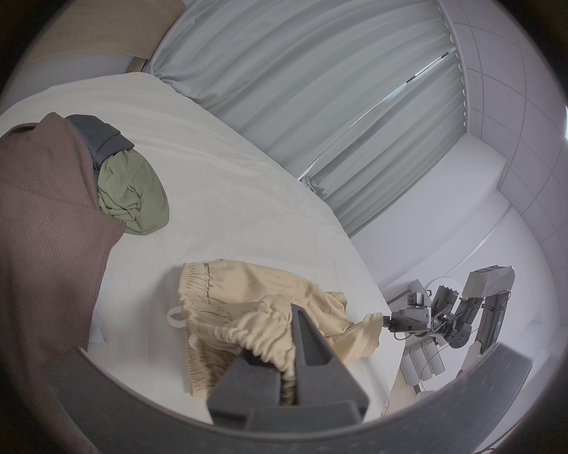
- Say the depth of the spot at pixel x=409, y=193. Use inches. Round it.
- It's roughly 69 in from the lens.
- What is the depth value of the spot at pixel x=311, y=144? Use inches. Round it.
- 45 in or so.
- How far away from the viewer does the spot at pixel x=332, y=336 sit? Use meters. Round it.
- Estimated at 0.22 m.
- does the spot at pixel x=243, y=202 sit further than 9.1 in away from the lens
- yep
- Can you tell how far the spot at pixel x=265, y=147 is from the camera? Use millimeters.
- Approximately 1092 mm.
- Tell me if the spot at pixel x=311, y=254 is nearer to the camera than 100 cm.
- yep
